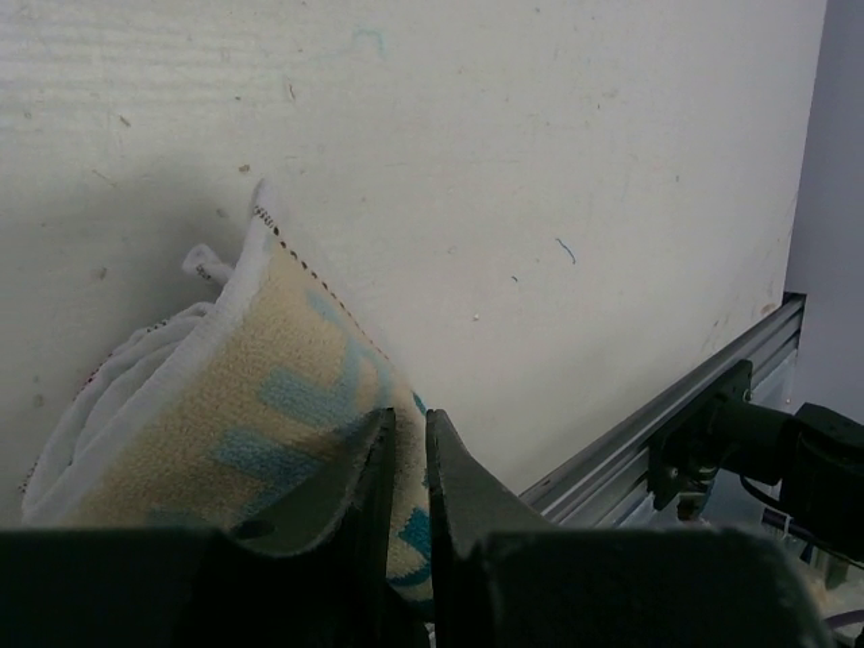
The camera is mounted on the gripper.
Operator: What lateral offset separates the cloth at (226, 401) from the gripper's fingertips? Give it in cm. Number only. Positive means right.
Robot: -3.6
